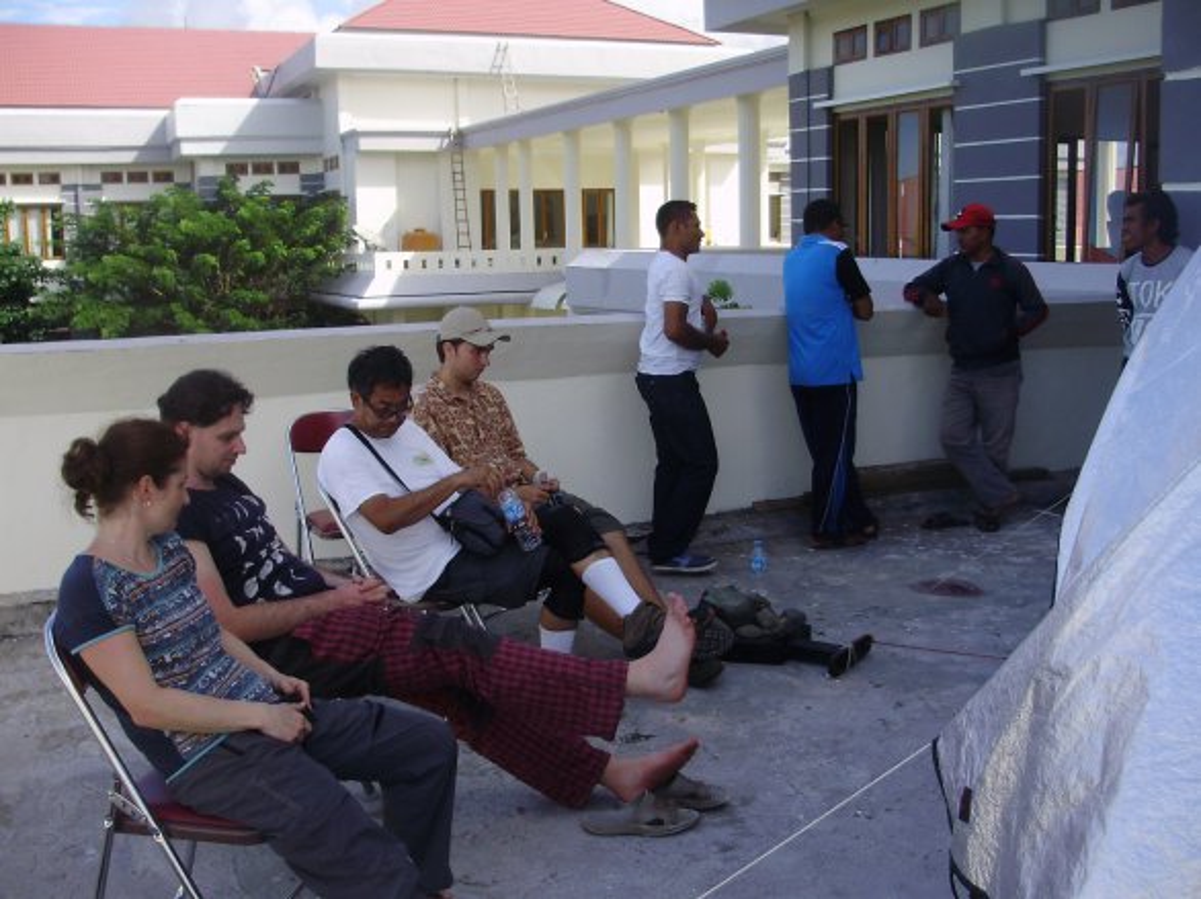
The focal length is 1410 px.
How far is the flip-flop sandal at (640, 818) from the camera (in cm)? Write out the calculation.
Edge pixels: (582, 816), (700, 816)
Actual span across the line of sight ≈ 31.6 cm
Span in pixels = 700 - 582 = 118 px
Depth = focal length × actual span / span in pixels = 1410 × 31.6 / 118 = 377.6 cm
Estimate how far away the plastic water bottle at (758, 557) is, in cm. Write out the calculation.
Edge pixels: (758, 539), (758, 575)
Actual span across the line of sight ≈ 16.5 cm
Span in pixels = 575 - 539 = 36 px
Depth = focal length × actual span / span in pixels = 1410 × 16.5 / 36 = 646.2 cm
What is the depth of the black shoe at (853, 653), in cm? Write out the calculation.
Edge pixels: (827, 672), (873, 636)
Actual span across the line of sight ≈ 20.5 cm
Span in pixels = √((873 - 827)² + (672 - 636)²) = 58 px
Depth = focal length × actual span / span in pixels = 1410 × 20.5 / 58 = 498.4 cm
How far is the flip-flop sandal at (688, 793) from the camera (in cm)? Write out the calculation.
Edge pixels: (664, 784), (727, 807)
Actual span across the line of sight ≈ 18.2 cm
Span in pixels = √((727 - 664)² + (807 - 784)²) = 67 px
Depth = focal length × actual span / span in pixels = 1410 × 18.2 / 67 = 383.0 cm
